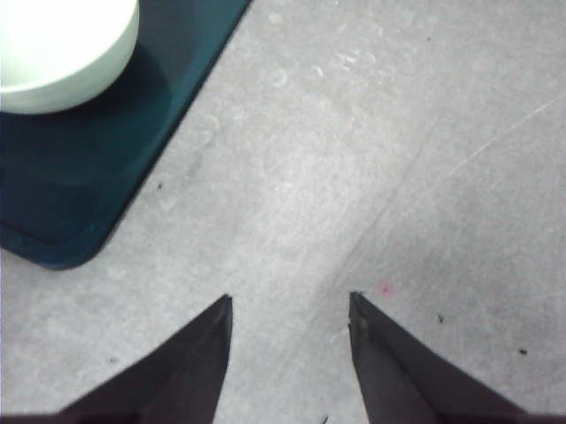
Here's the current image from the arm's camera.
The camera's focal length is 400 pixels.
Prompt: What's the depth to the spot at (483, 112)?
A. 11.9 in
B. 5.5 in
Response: A.

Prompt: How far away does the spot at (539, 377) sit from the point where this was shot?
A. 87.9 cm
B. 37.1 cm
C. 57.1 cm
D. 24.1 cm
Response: D.

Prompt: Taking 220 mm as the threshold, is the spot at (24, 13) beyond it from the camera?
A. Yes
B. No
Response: A.

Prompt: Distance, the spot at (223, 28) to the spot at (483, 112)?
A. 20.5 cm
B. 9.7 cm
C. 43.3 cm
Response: A.

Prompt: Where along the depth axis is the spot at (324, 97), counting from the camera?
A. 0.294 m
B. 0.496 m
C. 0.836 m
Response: A.

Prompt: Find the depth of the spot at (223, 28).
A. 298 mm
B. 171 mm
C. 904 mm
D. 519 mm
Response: A.

